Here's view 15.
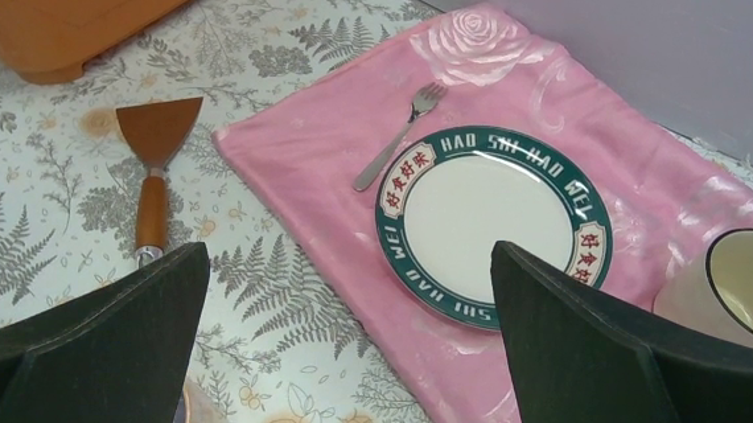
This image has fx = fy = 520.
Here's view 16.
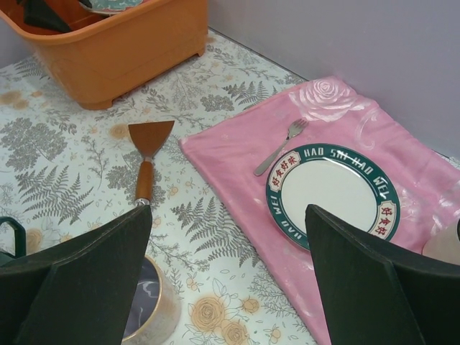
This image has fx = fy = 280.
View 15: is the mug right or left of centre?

Right

